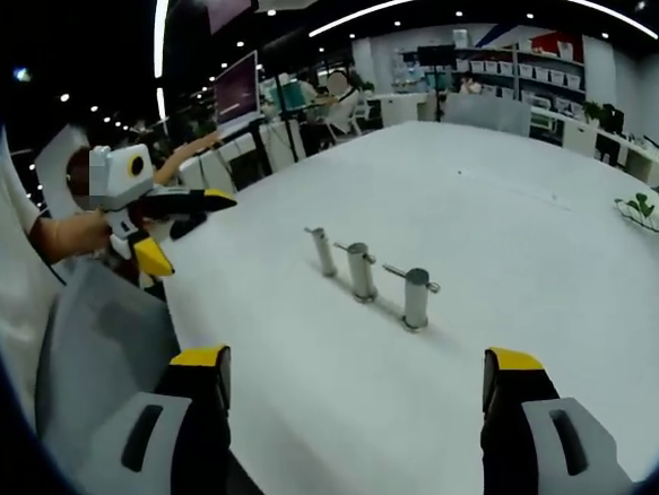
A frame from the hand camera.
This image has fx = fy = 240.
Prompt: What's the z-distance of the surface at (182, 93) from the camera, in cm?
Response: It's roughly 373.1 cm from the lens.

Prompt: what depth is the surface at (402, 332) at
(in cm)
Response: The surface at (402, 332) sits about 20.6 cm away.

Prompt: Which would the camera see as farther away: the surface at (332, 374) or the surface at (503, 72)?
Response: The surface at (503, 72), I'd say.

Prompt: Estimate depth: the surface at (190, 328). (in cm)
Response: Its depth is about 26.5 cm.

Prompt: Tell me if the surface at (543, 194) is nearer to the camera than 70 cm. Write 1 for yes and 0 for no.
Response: 1

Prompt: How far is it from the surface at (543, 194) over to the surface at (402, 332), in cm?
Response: About 41.1 cm apart.

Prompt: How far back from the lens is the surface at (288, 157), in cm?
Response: Its depth is about 213.5 cm.

